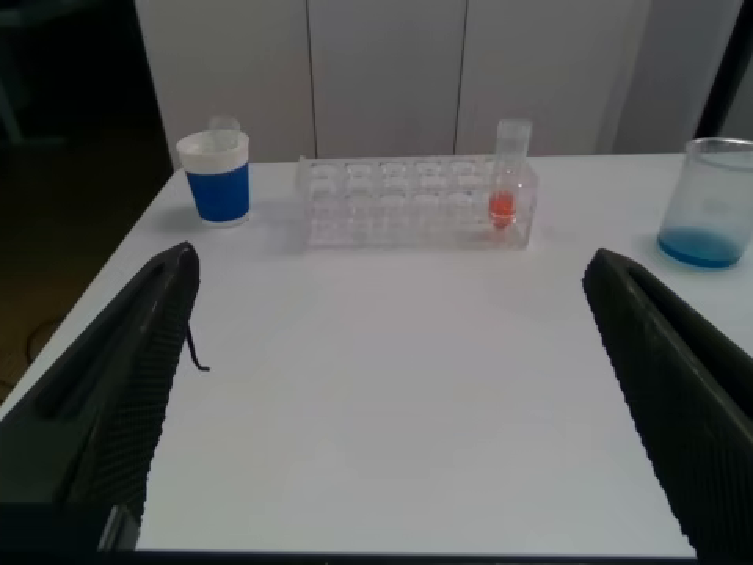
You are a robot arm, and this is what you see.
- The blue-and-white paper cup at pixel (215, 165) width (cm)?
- roughly 6.5 cm
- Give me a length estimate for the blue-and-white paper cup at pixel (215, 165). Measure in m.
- roughly 0.106 m
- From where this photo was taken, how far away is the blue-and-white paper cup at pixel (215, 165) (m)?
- roughly 0.527 m
